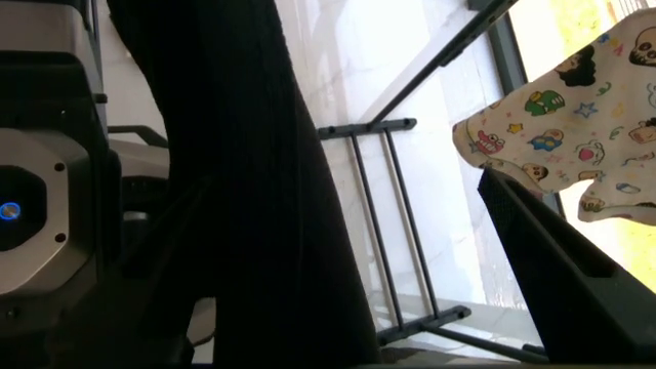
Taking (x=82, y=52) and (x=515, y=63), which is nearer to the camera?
(x=82, y=52)

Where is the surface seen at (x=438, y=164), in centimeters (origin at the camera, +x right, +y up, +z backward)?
(45.5, 8.2, -133.4)

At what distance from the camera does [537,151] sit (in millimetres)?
588

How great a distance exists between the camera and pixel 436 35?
1.483 metres

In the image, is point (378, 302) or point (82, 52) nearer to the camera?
point (82, 52)

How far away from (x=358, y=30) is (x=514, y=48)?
71.8 centimetres

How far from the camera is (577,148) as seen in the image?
1.779ft

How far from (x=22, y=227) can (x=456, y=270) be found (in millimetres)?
1261

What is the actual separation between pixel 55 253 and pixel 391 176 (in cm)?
109.6

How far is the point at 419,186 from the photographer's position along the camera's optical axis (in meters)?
1.292

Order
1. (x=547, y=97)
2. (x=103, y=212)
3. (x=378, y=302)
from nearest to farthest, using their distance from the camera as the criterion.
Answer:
1. (x=103, y=212)
2. (x=547, y=97)
3. (x=378, y=302)

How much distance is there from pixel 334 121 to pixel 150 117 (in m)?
0.628

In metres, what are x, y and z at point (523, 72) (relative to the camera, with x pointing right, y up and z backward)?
(0.875, 0.498, -1.448)

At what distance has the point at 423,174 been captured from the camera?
4.287 ft

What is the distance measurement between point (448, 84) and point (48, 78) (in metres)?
1.410

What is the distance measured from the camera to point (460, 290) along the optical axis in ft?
4.058

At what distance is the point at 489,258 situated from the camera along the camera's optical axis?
51.10 inches

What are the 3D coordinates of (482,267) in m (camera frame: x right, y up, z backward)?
(0.611, -0.320, -1.282)

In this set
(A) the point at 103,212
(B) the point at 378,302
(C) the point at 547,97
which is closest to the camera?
(A) the point at 103,212

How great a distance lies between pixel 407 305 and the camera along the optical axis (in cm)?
115.1

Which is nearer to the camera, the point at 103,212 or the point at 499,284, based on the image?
the point at 103,212

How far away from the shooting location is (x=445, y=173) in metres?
1.333

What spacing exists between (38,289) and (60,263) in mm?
27
